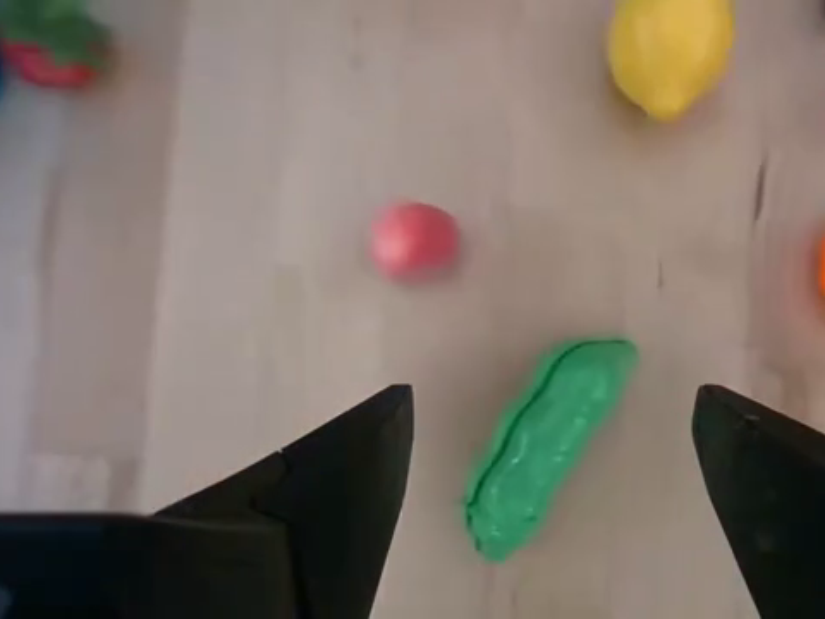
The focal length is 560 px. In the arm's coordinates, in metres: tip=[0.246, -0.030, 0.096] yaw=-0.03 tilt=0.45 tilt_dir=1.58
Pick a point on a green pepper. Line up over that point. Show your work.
Green pepper: at (550, 420)
Spot straight below the gripper: (523, 394)
Gap right in the image ≈ 0.009 m
Gap up in the image ≈ -0.009 m
Image right, in the arm's axes = (cos(yaw), sin(yaw)) = (cos(-0.03), sin(-0.03)) = (1.000, -0.030)
Image up, in the arm's axes = (-sin(yaw), cos(yaw)) = (0.030, 1.000)
Move = gap right × image right + gap up × image up = 0.009 × (1.000, -0.030) + (-0.009) × (0.030, 1.000) = (0.009, -0.009) m
New position = tip + move = (0.246, -0.030) + (0.009, -0.009) = (0.255, -0.039) m
Distance to move = √(0.009² + (-0.009)²) = 0.013 m
Lined up already (within 0.02 m)? 0.013 < 0.02, so yes
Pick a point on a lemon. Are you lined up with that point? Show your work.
Lemon: at (669, 36)
Spot straight below the gripper: (523, 394)
Gap right in the image ≈ 0.048 m
Gap up in the image ≈ 0.118 m
Image right, in the arm's axes = (cos(yaw), sin(yaw)) = (cos(-0.03), sin(-0.03)) = (1.000, -0.030)
Image up, in the arm's axes = (-sin(yaw), cos(yaw)) = (0.030, 1.000)
Move = gap right × image right + gap up × image up = 0.048 × (1.000, -0.030) + 0.118 × (0.030, 1.000) = (0.052, 0.117) m
New position = tip + move = (0.246, -0.030) + (0.052, 0.117) = (0.298, 0.087) m
Distance to move = √(0.052² + 0.117²) = 0.128 m
Lined up (within 0.02 m)? 0.128 ≥ 0.02, so no
